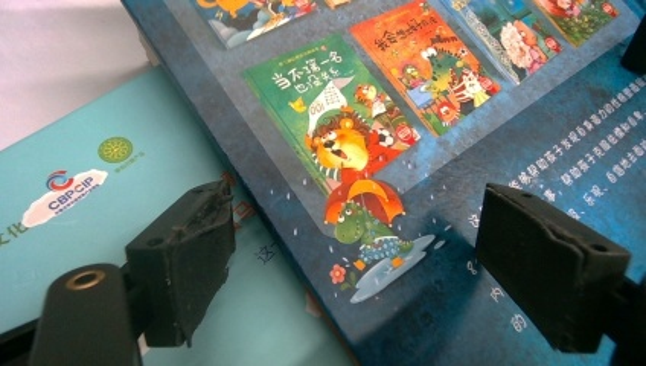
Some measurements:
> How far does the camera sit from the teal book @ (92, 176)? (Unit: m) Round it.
Depth: 0.11 m.
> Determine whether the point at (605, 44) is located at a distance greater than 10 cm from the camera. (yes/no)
yes
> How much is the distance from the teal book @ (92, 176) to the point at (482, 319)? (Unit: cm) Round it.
Estimated: 13 cm.
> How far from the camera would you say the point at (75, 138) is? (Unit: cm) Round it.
Looks like 11 cm.
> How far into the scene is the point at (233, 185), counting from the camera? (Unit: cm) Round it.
11 cm or so.
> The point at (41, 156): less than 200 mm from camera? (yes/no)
yes
